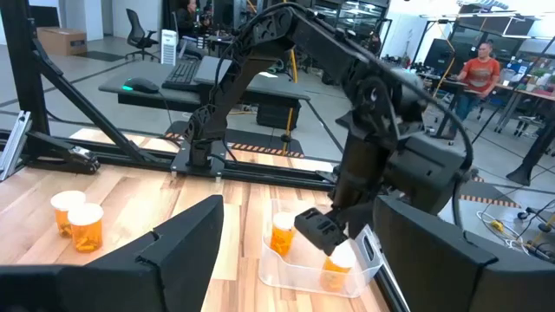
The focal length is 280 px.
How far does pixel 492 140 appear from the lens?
194.63 inches

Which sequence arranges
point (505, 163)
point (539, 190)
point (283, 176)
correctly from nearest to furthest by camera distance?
point (283, 176), point (539, 190), point (505, 163)

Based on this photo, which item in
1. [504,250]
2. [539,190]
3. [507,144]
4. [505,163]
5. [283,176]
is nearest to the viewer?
[504,250]

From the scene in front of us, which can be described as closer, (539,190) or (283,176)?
(283,176)

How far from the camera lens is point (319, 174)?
794 mm

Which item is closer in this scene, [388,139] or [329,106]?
[388,139]

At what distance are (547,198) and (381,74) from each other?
4149 millimetres

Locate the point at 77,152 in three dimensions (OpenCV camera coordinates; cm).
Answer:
(-42.8, -1.2, 60.1)

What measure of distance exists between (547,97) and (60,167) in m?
6.091

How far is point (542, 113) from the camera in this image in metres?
4.890

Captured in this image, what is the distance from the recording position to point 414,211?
0.090 meters

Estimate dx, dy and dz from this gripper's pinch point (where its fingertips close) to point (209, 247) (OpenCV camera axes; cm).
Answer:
(-3.1, 1.0, -2.1)

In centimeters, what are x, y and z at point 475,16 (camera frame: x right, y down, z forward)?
(319.6, -226.7, 444.4)

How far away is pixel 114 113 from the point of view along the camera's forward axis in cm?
298.5

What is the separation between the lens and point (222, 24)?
13.091ft

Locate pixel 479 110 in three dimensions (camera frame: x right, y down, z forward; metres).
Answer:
(3.946, -0.912, 5.374)

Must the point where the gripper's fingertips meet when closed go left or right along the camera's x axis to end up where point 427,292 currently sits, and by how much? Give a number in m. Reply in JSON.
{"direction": "right", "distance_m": 0.031}

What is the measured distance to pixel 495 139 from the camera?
196.51 inches

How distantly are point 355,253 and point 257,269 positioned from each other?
0.210 metres

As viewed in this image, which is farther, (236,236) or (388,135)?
(236,236)

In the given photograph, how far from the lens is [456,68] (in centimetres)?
367.7

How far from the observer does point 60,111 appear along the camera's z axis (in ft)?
8.702

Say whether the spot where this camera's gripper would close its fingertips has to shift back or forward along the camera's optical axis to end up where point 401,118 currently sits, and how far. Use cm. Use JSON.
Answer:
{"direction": "forward", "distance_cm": 21.0}

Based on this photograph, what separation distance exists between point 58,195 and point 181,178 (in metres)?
0.260

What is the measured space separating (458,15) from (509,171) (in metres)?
2.664

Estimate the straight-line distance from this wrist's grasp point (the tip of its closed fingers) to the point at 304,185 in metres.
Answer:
0.648

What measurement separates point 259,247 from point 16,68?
604mm
